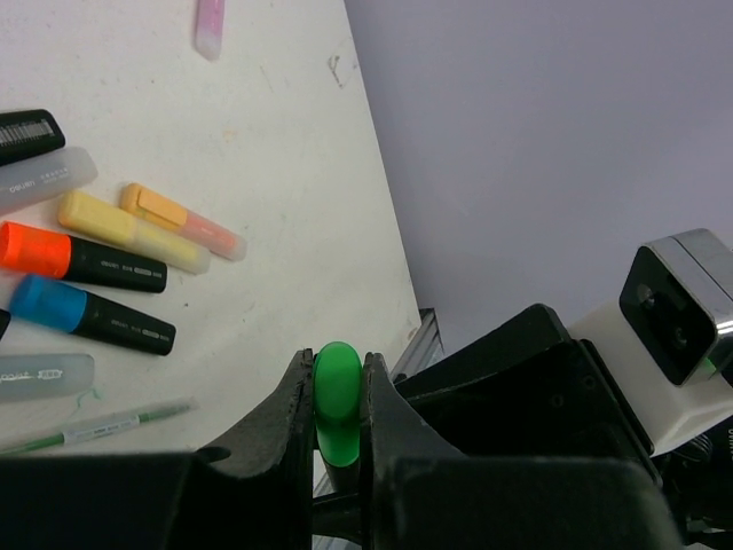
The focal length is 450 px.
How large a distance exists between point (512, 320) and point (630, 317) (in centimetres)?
4.5

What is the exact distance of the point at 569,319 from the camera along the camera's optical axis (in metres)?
0.76

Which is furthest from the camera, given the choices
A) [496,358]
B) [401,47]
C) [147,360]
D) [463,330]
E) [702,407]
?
[463,330]

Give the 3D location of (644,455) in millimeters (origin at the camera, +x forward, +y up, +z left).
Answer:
(153, -61, -94)

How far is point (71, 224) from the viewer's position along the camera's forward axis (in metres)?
0.27

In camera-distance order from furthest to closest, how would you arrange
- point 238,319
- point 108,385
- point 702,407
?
point 238,319 → point 108,385 → point 702,407

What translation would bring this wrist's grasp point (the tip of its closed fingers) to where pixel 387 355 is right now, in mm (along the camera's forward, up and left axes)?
(531, -93, -30)

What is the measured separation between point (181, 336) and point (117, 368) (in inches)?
2.23

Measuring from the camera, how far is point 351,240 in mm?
613

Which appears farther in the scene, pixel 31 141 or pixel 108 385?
pixel 108 385

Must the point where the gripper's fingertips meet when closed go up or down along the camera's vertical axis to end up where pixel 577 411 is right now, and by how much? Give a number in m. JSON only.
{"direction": "down", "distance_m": 0.027}

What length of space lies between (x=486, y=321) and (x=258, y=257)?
1.674ft

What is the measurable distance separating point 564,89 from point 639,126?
4.59 inches

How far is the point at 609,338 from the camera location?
18.0cm

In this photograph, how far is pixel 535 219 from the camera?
2.375 feet

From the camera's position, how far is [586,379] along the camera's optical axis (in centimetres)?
17.0

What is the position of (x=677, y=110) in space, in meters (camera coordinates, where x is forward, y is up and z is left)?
(0.597, 0.227, -0.411)

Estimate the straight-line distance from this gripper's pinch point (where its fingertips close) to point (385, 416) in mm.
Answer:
61

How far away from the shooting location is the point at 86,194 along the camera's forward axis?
0.28 m

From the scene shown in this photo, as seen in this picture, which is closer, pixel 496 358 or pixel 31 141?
pixel 496 358

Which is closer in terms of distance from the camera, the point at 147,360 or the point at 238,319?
the point at 147,360

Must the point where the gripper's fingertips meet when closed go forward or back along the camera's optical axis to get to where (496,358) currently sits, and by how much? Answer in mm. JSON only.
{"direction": "forward", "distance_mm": 37}

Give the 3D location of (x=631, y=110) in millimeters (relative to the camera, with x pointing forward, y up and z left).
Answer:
(618, 235, -361)

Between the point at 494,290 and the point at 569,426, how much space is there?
2.104ft

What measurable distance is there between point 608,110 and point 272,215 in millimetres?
502

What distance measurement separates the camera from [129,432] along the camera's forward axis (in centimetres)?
30.2

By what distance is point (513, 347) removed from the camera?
0.18 m
